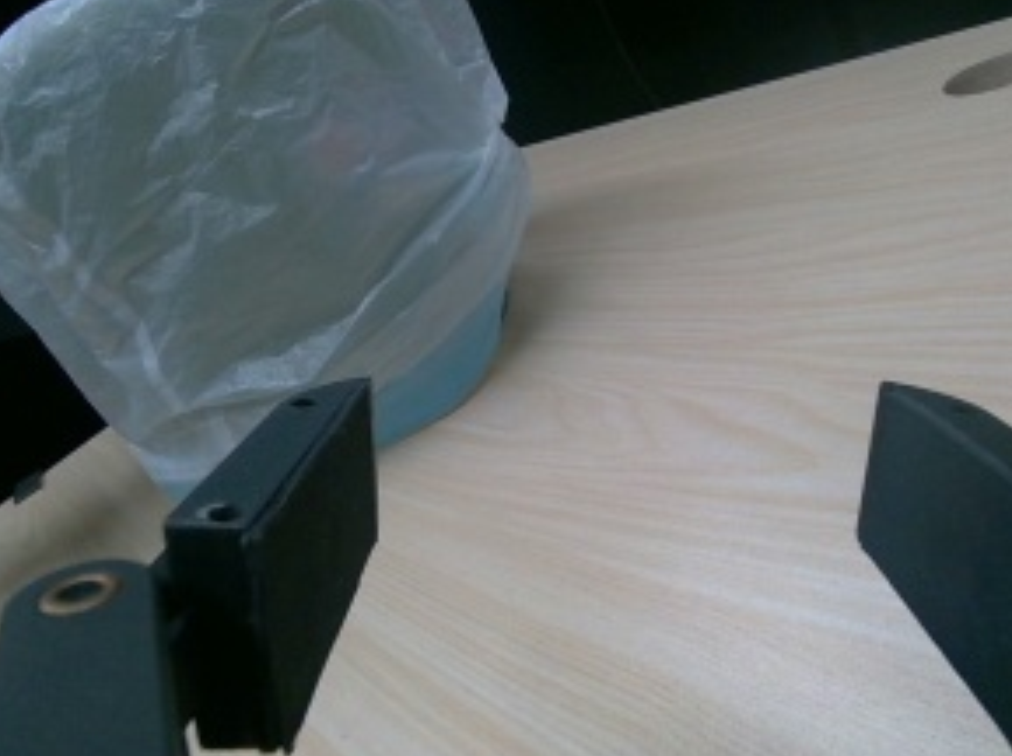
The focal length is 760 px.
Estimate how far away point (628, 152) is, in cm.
58.0
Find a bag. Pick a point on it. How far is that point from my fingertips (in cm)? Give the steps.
Where the fingertips would meet: pixel (605, 415), depth ≈ 11.2 cm
Bag: pixel (239, 197), depth ≈ 29.1 cm
Forward = object depth − fingertip depth = 29.1 − 11.2 = 17.9 cm
Right of the fingertips ≈ -12.6 cm
Down from the fingertips ≈ -7.3 cm
Distance = √(forward² + right² + down²) = √(17.9² + (-12.6)² + (-7.3)²) = 23.1 cm
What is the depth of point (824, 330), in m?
0.264
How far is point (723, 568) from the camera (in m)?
0.197
